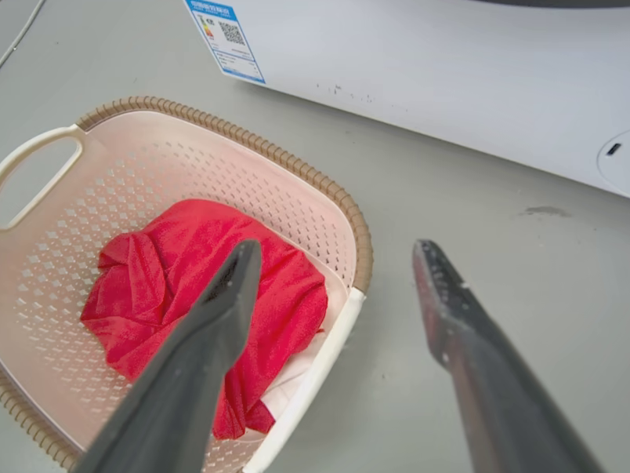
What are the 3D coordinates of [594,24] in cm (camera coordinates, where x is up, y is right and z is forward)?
(14.1, 18.6, 24.4)

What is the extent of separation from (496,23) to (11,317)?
478 mm

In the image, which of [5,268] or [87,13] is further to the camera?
[87,13]

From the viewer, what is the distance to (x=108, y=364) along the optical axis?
0.39 m

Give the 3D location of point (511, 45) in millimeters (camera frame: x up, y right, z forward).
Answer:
(147, 150, 287)

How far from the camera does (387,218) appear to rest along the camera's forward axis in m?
0.43

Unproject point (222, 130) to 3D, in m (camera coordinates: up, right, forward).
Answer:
(0.090, -0.078, 0.332)

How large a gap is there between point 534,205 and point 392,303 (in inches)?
7.34

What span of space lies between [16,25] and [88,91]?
0.30 metres

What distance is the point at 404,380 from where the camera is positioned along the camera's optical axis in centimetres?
35.8

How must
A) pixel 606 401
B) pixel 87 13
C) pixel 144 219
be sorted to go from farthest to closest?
pixel 87 13, pixel 144 219, pixel 606 401

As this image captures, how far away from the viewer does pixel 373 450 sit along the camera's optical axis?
33.9 centimetres

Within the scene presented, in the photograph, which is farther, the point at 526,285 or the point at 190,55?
the point at 190,55

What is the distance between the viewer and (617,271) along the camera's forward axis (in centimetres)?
35.8

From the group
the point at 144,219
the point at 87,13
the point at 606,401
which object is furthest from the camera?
the point at 87,13

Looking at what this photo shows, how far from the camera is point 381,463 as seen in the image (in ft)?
1.10

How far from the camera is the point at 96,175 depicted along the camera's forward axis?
42.0cm

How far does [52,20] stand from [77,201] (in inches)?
20.44

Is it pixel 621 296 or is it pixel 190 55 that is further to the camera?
pixel 190 55

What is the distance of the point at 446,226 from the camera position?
41.2cm

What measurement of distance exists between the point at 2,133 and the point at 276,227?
50.8 cm

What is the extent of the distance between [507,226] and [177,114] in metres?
0.34

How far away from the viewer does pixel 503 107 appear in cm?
35.0
